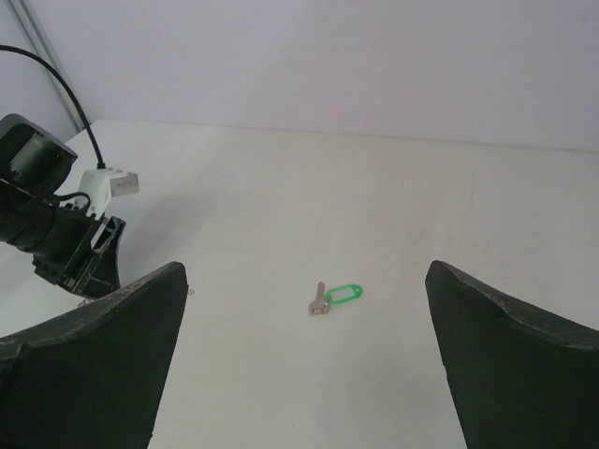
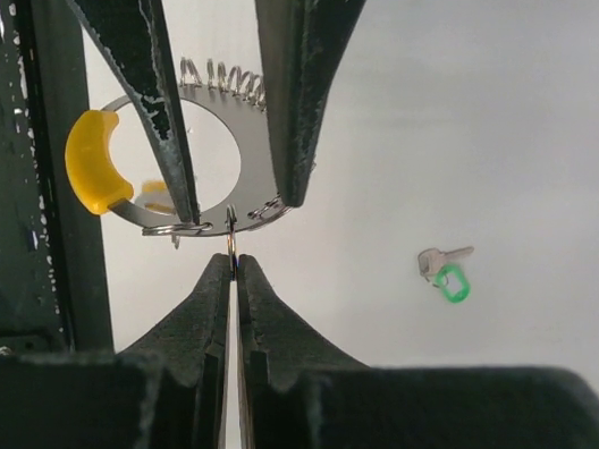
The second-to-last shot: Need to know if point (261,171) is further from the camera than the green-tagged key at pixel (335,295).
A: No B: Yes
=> B
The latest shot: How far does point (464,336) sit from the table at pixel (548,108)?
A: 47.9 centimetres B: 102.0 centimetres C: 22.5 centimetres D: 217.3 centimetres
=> C
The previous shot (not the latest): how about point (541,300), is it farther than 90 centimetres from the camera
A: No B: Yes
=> A
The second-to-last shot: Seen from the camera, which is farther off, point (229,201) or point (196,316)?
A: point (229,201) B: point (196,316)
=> A
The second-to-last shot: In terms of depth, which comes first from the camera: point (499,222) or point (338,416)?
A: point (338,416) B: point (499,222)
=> A
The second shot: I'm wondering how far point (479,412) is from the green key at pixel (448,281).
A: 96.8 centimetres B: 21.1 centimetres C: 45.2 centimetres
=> C
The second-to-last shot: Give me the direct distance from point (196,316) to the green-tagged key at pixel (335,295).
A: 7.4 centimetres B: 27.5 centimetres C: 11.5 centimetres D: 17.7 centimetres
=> D
